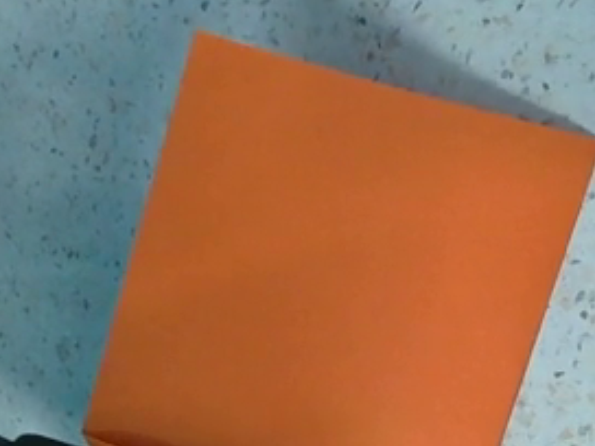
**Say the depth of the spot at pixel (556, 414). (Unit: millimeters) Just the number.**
180

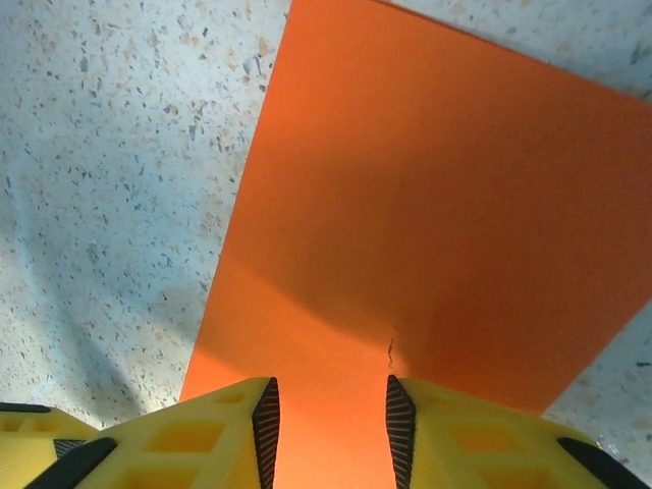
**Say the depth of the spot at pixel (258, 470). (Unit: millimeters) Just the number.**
71

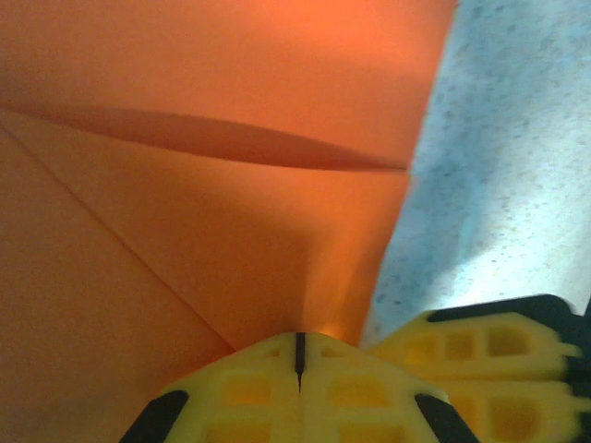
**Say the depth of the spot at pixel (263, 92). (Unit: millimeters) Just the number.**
69

